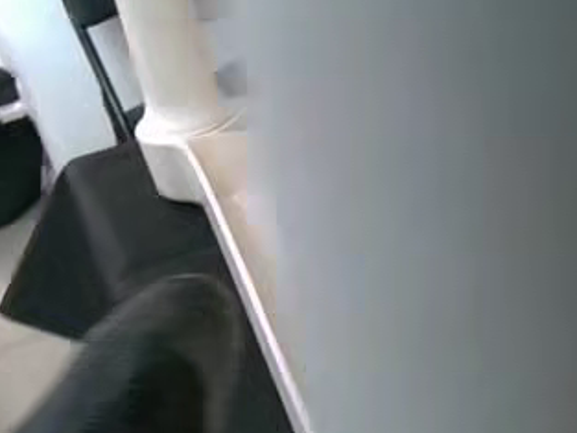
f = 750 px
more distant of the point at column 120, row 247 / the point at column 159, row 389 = the point at column 120, row 247
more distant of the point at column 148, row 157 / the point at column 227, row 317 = the point at column 148, row 157
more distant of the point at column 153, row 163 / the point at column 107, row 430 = the point at column 153, row 163
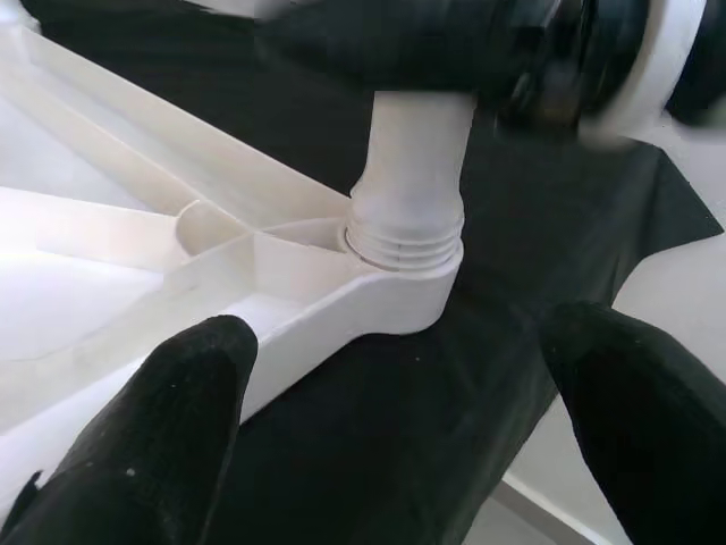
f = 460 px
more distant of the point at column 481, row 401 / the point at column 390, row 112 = the point at column 481, row 401
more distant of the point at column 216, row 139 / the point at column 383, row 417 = the point at column 216, row 139
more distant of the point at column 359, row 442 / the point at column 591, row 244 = the point at column 591, row 244
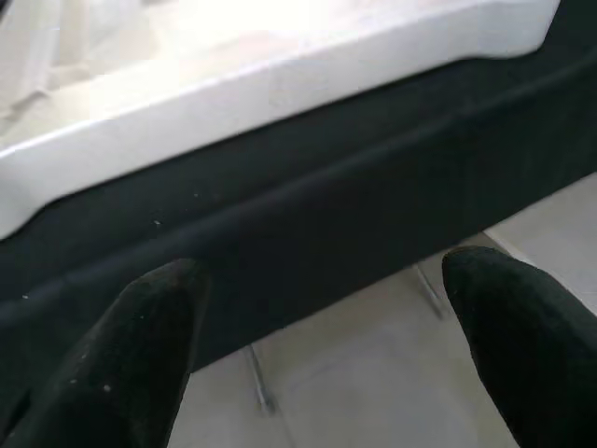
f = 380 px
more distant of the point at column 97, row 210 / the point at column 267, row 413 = the point at column 267, row 413
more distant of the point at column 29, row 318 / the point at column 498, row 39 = the point at column 498, row 39
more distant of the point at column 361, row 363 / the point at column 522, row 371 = the point at column 361, row 363
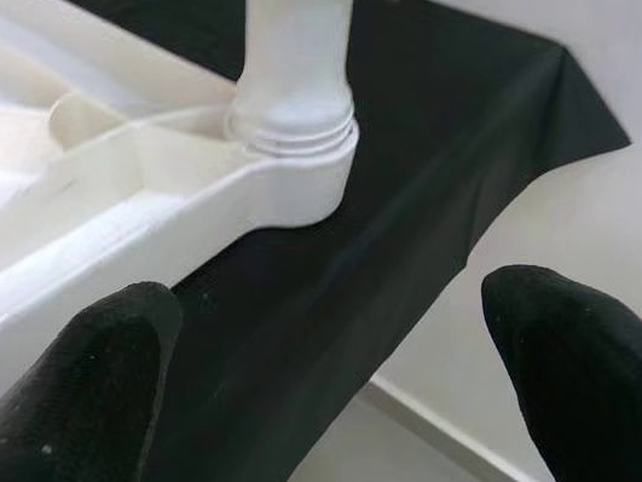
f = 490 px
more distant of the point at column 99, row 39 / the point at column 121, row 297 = the point at column 99, row 39
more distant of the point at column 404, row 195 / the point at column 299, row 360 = the point at column 404, row 195
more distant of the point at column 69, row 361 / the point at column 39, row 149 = the point at column 39, row 149
